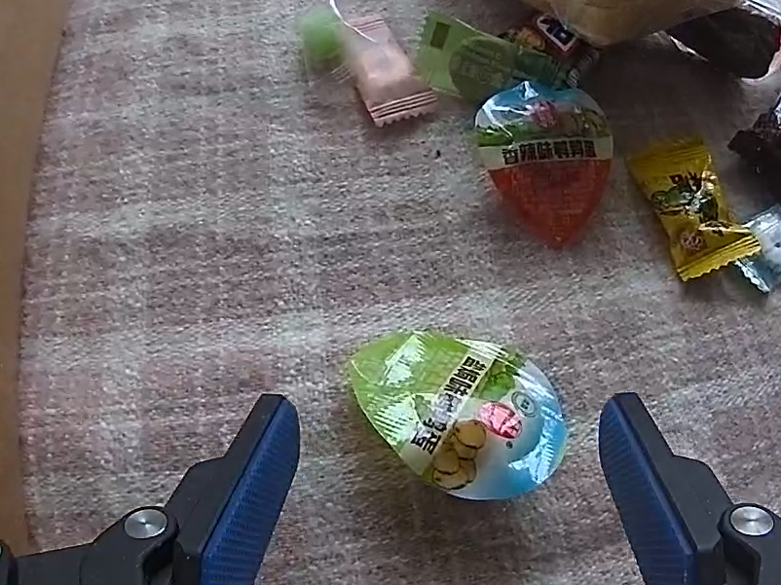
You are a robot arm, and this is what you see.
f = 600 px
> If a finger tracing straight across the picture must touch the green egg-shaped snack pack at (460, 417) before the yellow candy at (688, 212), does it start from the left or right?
left
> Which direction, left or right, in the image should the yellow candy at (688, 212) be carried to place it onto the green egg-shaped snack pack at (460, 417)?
left
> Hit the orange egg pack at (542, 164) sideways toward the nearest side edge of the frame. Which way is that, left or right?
right
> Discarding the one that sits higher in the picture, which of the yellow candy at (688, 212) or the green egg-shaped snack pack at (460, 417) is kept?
the green egg-shaped snack pack
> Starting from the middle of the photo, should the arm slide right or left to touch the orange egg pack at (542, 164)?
right
